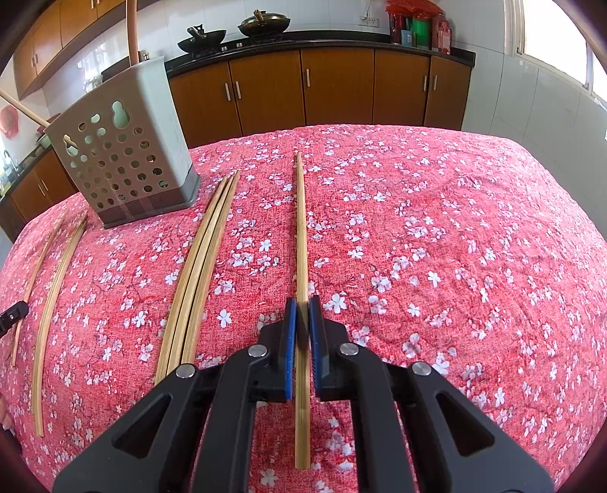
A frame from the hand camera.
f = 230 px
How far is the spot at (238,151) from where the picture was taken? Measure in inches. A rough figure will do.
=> 10 in
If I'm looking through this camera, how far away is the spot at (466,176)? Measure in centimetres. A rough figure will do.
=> 21 cm
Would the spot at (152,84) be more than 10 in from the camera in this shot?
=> no
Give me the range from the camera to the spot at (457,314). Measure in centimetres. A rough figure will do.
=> 11 cm
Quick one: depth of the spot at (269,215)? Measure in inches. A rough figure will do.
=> 7 in
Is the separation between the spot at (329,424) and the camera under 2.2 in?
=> no
